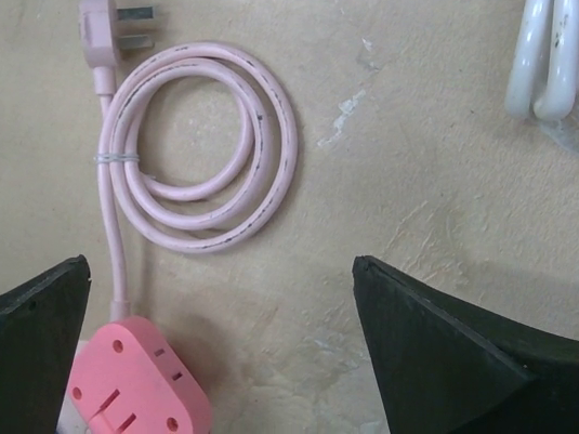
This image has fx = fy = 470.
the pink plug offset left or right ... 37 millimetres to the left
